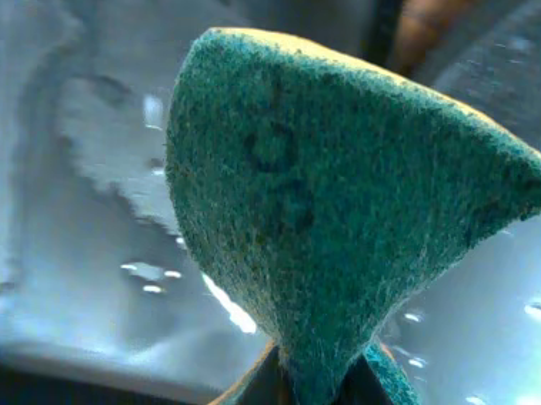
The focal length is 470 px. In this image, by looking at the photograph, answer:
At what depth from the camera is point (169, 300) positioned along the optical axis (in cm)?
24.6

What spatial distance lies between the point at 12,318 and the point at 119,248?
0.071 meters

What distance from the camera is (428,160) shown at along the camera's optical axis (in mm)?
68

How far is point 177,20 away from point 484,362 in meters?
0.233

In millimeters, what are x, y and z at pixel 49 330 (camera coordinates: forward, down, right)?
(255, 68, -116)

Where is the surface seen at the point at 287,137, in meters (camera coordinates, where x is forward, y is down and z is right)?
(0.068, -0.009, 0.003)

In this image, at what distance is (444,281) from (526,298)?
4.5 cm

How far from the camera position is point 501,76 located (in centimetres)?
20.7

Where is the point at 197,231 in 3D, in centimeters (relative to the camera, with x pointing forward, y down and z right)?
(8.3, 0.5, -1.2)

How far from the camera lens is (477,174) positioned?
0.223 ft

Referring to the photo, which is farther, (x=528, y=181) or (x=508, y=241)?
(x=508, y=241)

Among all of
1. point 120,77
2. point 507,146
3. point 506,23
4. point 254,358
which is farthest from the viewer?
point 254,358

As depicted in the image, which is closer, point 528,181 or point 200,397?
point 528,181

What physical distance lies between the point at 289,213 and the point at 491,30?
0.596 feet

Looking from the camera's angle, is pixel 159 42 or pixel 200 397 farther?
pixel 200 397

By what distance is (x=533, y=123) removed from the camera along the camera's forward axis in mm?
211

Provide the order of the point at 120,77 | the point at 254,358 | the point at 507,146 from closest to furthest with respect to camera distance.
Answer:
the point at 507,146 → the point at 120,77 → the point at 254,358

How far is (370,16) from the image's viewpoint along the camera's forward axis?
0.686 ft

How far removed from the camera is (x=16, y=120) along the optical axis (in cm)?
23.1

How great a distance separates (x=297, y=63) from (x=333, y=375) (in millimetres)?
50

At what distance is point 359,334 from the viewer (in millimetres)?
75

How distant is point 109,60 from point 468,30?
0.543 ft

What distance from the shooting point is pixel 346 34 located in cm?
21.2
